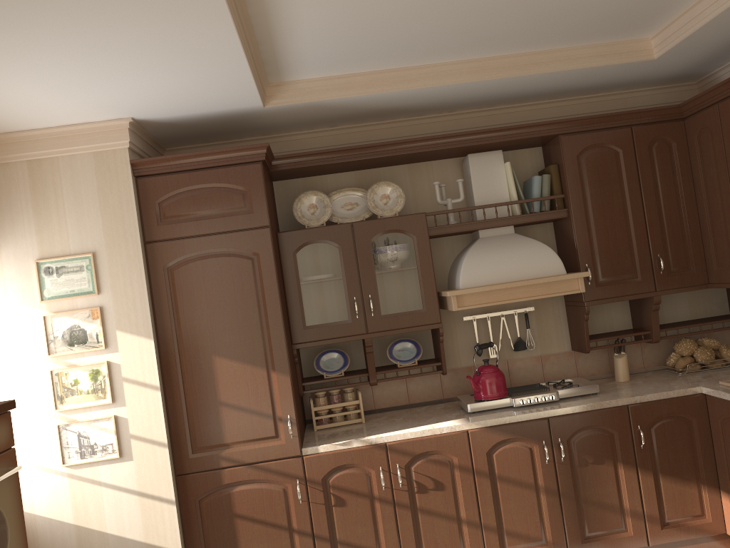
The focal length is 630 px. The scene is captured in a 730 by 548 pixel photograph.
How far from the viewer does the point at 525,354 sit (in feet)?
12.2

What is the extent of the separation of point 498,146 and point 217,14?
196cm

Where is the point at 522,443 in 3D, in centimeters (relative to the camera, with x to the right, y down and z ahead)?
(77, 83, 310)

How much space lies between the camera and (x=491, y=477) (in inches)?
121

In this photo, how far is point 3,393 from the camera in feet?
9.60

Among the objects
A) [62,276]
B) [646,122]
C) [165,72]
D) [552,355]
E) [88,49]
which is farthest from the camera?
[552,355]

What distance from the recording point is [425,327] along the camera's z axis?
338 centimetres

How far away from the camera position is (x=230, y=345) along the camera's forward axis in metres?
3.03

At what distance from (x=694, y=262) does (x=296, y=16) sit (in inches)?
99.1

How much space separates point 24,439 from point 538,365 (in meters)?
2.72

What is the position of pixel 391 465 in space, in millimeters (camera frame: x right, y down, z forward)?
(126, 925, 3054)

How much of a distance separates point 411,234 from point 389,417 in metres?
1.01

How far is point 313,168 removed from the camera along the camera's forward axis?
3.43 metres

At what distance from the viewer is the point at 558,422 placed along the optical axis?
3105mm

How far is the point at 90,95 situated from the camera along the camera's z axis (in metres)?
2.60

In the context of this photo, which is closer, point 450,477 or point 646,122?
point 450,477

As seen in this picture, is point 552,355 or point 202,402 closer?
point 202,402

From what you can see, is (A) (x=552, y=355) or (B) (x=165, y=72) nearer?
(B) (x=165, y=72)

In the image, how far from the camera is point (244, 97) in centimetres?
290

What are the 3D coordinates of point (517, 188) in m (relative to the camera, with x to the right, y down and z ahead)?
(0.86, -0.48, 3.54)

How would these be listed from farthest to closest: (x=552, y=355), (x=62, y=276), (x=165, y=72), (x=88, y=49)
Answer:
1. (x=552, y=355)
2. (x=62, y=276)
3. (x=165, y=72)
4. (x=88, y=49)

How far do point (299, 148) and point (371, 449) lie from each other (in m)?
1.73

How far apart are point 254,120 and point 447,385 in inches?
72.1
